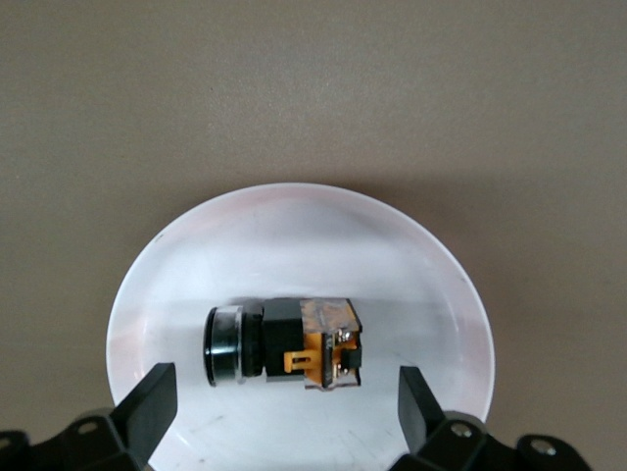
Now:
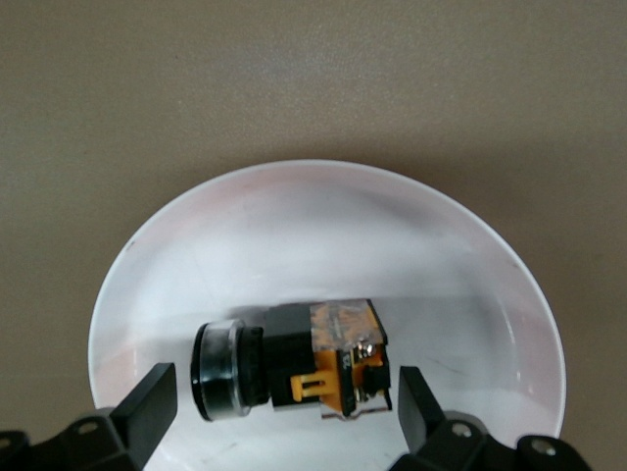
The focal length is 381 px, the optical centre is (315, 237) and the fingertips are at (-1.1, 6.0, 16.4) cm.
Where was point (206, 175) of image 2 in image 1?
[224, 186]
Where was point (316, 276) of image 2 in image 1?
[306, 277]
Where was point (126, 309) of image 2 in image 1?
[144, 293]
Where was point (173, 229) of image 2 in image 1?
[194, 227]
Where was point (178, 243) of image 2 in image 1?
[195, 239]
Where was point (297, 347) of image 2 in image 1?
[291, 329]
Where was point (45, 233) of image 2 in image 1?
[77, 220]
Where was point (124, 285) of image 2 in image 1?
[145, 271]
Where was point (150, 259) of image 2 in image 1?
[171, 251]
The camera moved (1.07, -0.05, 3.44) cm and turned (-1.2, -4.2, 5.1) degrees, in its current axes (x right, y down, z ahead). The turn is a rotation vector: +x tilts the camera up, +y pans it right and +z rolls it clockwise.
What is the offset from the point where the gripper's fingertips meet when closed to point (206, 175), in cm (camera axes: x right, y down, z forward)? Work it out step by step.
Same point in image 1: (224, 186)
Lens distortion: small
Corrected for the turn = (224, 186) rotated by (1.2, 4.2, -5.1) degrees = (248, 186)
Shift in x = 248 − 206 = 42 px
Pixels from centre = 248 − 315 = -67 px
Depth = (focal length × move right − pixels from centre × move ahead) ÷ shift = (381 × 1.07 − (-67) × 3.44) ÷ 42 = (407.67 − (-230.48)) ÷ 42 = 638.15 ÷ 42 = 15.2 cm
Right of the camera = (x − centre x) × depth ÷ focal length = (206 − 315) × 15.2 ÷ 381 = -4.3 cm
Down from the camera = (y − centre y) × depth ÷ focal length = (175 − 237) × 15.2 ÷ 381 = -2.5 cm
From the fingertips = (right, down, depth) − fingertips = (-4.3, -2.5, 15.2) − (-1.1, 6.0, 16.4) = (-3.2, -8.5, -1.2) cm
Would the fingertips close on that exact spot? no
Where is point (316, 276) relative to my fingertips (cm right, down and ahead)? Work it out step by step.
Same point in image 1: (306, 277)
Lens distortion: small
Corrected for the turn = (306, 277) rotated by (1.2, 4.2, -5.1) degrees = (337, 268)
Shift in x = 337 − 316 = 21 px
Pixels from centre = 337 − 315 = 22 px
Depth = (focal length × move right − pixels from centre × move ahead) ÷ shift = (381 × 1.07 − 22 × 3.44) ÷ 21 = (407.67 − 75.68) ÷ 21 = 331.99 ÷ 21 = 15.8 cm
Right of the camera = (x − centre x) × depth ÷ focal length = (316 − 315) × 15.8 ÷ 381 = 0.0 cm
Down from the camera = (y − centre y) × depth ÷ focal length = (276 − 237) × 15.8 ÷ 381 = 1.6 cm
From the fingertips = (right, down, depth) − fingertips = (0.0, 1.6, 15.8) − (-1.1, 6.0, 16.4) = (1.1, -4.4, -0.6) cm
Would the fingertips close on that exact spot? no
